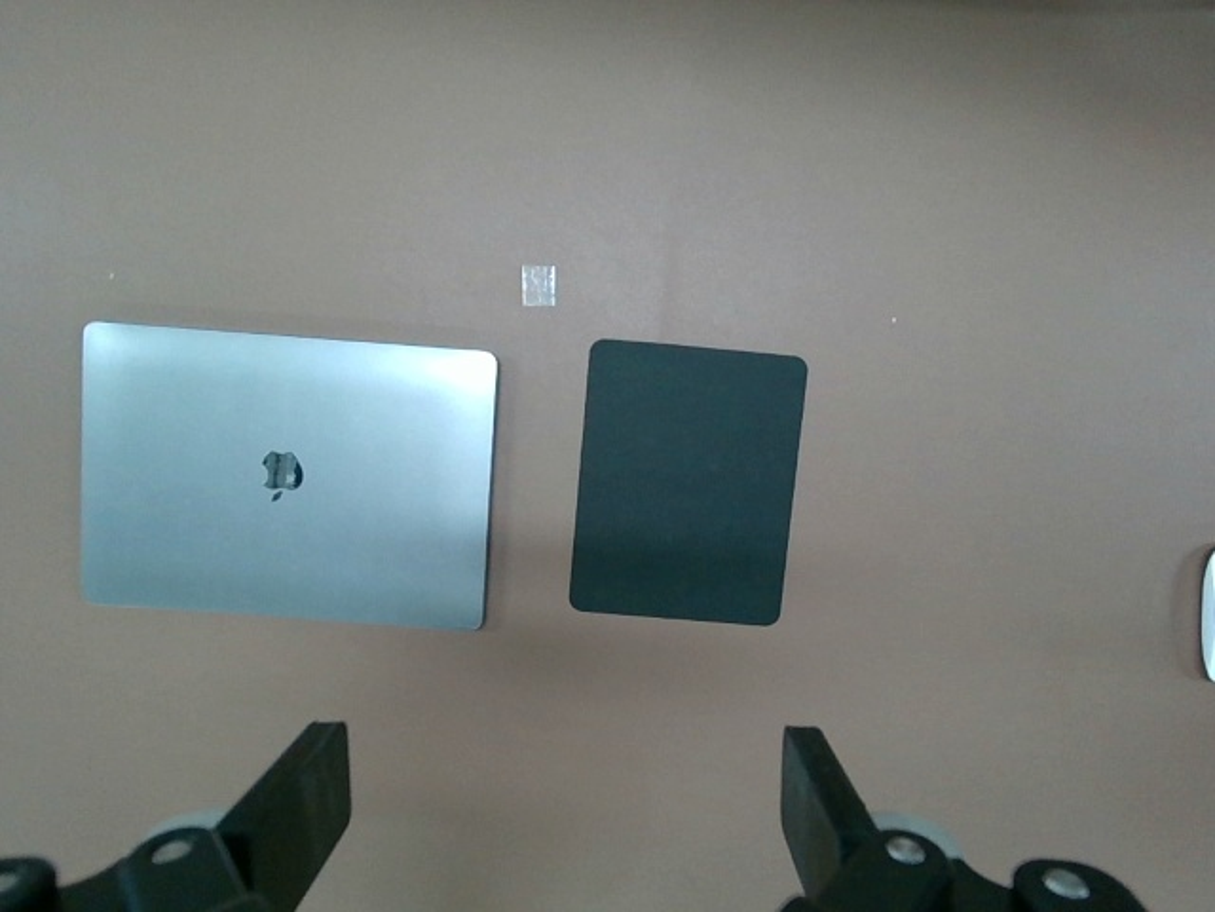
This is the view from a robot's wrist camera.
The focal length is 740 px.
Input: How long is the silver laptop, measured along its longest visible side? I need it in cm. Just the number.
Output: 30.4
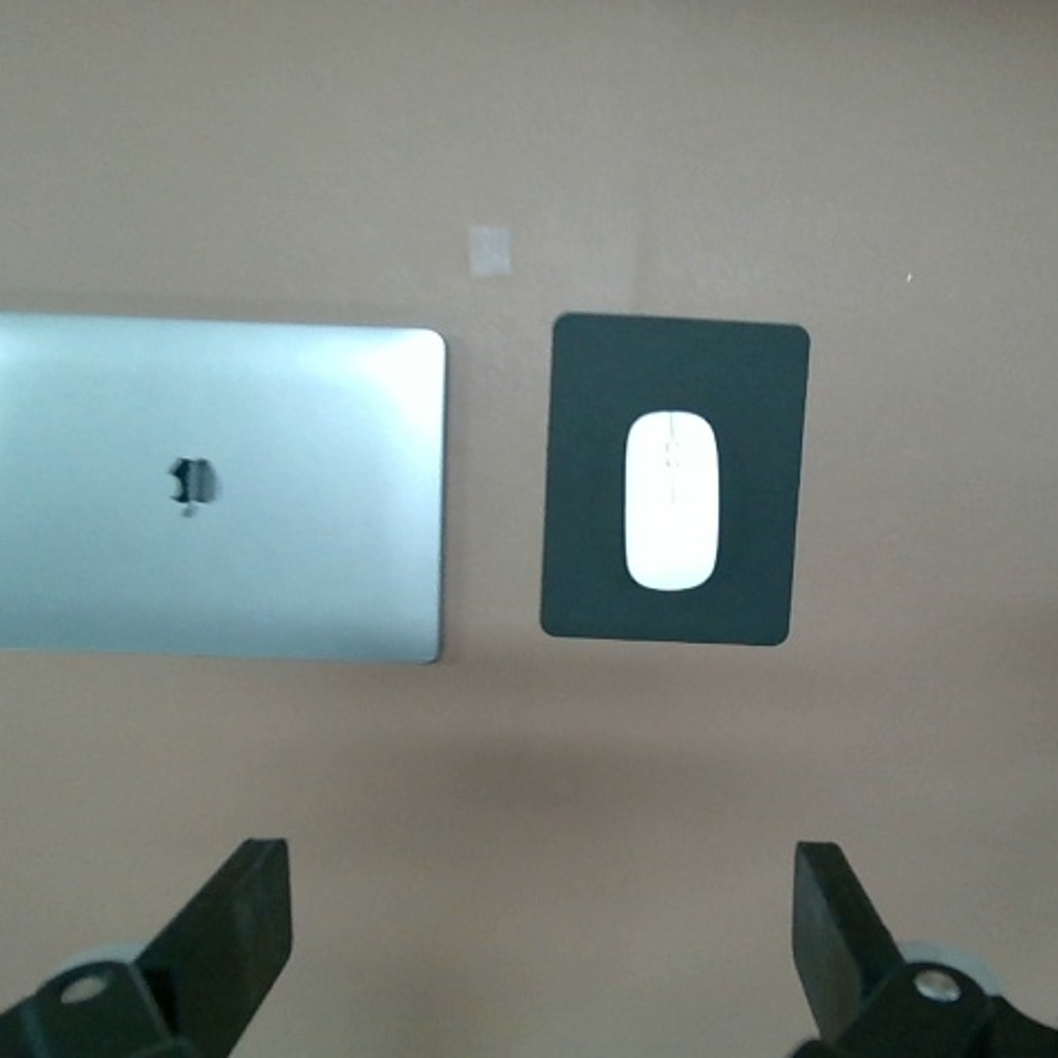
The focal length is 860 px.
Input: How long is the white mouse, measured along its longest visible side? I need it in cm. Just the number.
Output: 11.3
